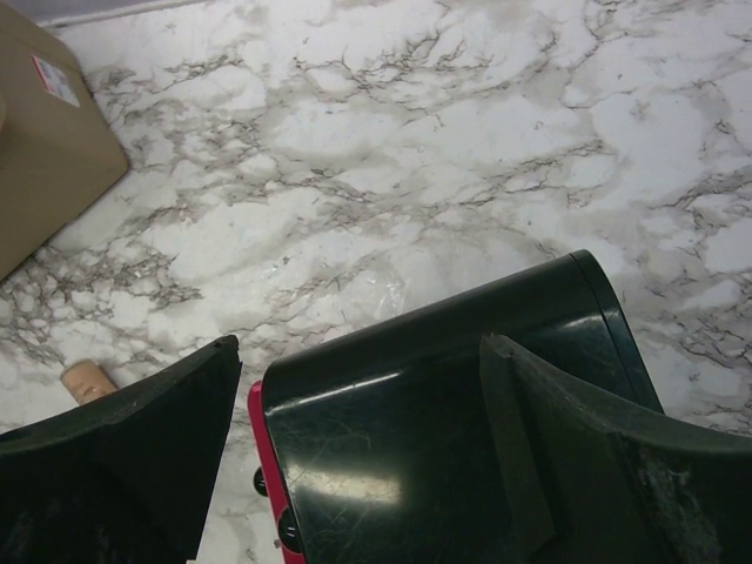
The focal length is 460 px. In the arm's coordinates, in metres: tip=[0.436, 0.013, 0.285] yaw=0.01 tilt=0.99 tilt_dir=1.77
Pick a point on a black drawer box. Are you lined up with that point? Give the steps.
Black drawer box: at (447, 400)
Where the gripper would land, going straight down: (419, 339)
Gap right in the image: about 0.014 m
Gap up in the image: about -0.029 m
Image right, in the arm's axes = (cos(yaw), sin(yaw)) = (cos(0.01), sin(0.01)) = (1.000, 0.010)
Image up, in the arm's axes = (-sin(yaw), cos(yaw)) = (-0.010, 1.000)
Move = gap right * image right + gap up * image up = 0.014 * (1.000, 0.010) + (-0.029) * (-0.010, 1.000) = (0.014, -0.029) m
New position = tip + move = (0.436, 0.013) + (0.014, -0.029) = (0.450, -0.016) m
Distance to move = sqrt(0.014^2 + (-0.029)^2) = 0.032 m
Lined up (within 0.02 m)? 0.032 >= 0.02, so no
